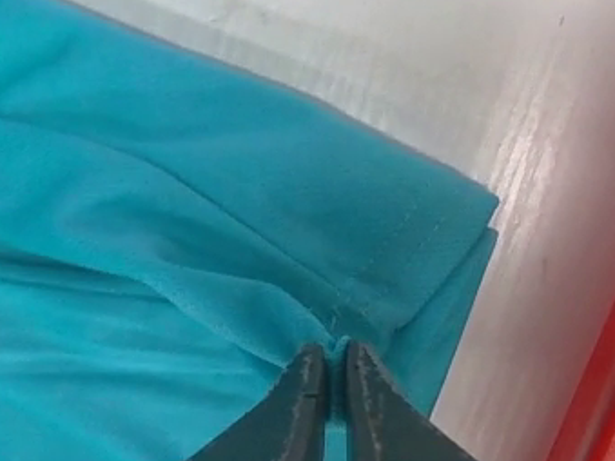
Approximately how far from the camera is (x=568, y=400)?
20.3 centimetres

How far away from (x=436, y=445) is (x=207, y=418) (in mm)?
140

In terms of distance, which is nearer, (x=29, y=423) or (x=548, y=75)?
(x=548, y=75)

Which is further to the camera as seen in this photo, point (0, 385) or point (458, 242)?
point (0, 385)

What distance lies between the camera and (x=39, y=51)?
20.4 centimetres

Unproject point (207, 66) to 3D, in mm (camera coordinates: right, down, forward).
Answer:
(-27, -45, 200)

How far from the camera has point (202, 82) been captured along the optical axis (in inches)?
7.87

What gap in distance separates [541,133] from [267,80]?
7.8 cm

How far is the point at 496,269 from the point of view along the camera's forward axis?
203mm

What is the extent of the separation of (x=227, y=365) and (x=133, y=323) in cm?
3.1

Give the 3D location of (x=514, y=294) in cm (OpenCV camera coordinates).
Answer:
(6.0, 1.9, 20.2)

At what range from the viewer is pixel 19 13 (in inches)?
8.01

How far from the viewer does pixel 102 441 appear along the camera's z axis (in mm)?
219

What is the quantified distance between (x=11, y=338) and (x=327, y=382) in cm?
12.5

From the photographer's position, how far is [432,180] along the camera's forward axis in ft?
0.64

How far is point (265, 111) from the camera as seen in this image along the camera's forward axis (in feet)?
0.65

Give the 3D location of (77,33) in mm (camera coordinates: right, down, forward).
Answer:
(-63, -54, 202)

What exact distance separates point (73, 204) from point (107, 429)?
0.07 metres

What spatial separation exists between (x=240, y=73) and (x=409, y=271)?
72 millimetres

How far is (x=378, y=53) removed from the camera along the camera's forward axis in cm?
20.1

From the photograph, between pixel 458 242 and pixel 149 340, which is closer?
pixel 458 242
